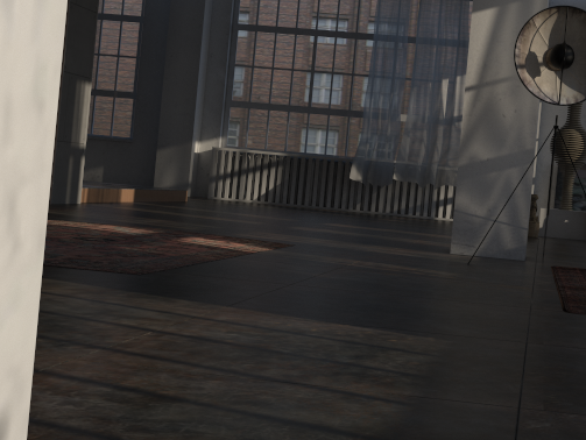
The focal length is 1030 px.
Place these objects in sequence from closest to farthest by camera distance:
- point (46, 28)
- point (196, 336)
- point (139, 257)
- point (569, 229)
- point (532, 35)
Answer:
point (46, 28), point (196, 336), point (139, 257), point (532, 35), point (569, 229)

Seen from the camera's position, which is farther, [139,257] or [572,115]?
[572,115]

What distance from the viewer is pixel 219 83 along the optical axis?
17760mm

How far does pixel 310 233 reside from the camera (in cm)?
931

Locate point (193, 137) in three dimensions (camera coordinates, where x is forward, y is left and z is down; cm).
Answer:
(1756, 162, -137)

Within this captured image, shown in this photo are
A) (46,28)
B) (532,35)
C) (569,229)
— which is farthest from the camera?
(569,229)

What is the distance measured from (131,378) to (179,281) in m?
2.15

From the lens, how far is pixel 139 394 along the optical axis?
2.31m

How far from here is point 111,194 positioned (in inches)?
495

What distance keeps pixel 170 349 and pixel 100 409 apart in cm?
73

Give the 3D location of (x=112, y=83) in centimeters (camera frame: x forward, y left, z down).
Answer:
(1818, 305, -235)

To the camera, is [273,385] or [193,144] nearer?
[273,385]

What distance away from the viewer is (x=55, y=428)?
6.50 feet

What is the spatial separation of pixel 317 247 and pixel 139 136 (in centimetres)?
1106

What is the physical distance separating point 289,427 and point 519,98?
6194 millimetres

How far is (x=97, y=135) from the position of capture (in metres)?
18.3

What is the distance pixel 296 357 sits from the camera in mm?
2885

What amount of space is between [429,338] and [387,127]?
13.5 m

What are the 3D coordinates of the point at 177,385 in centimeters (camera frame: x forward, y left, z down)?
(242, 26, 38)

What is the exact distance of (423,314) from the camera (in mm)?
4041

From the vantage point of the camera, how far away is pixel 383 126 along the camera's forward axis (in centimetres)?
1687

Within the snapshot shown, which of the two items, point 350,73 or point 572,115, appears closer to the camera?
point 572,115

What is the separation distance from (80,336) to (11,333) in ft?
8.74
